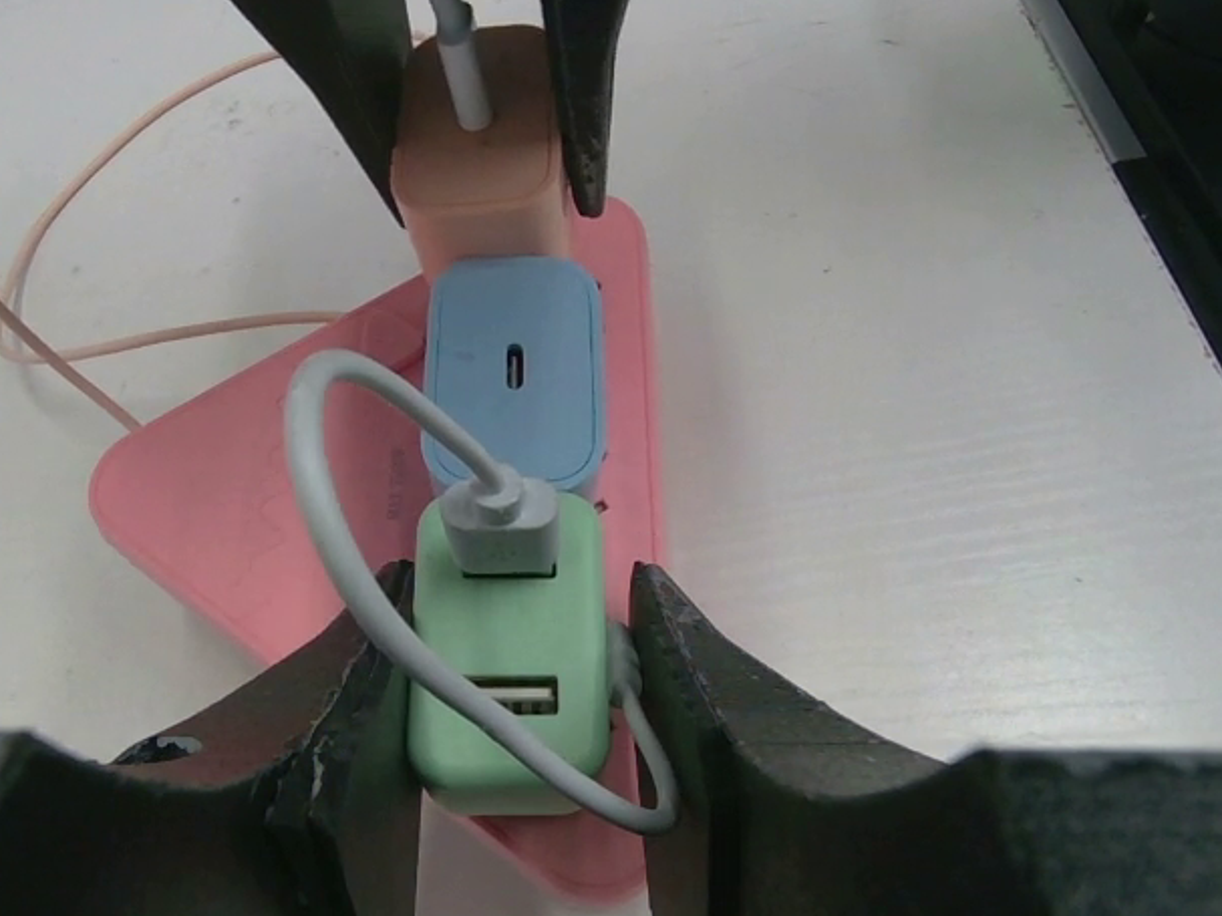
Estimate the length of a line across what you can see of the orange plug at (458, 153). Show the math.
Real size ≈ 3.0 cm
Endpoints: (392, 166), (560, 135)
Apparent size = √((560 - 392)² + (166 - 135)²) = 171 px
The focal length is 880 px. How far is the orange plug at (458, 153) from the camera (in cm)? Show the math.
Distance = focal length · real size / apparent size = 880 · 3.0 / 171 = 15.4 cm
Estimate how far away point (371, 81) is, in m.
0.148
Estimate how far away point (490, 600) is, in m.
0.123
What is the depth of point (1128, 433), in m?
0.185
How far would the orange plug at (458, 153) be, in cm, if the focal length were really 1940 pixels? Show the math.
Distance = focal length · real size / apparent size = 1940 · 3.0 / 171 = 34.0 cm
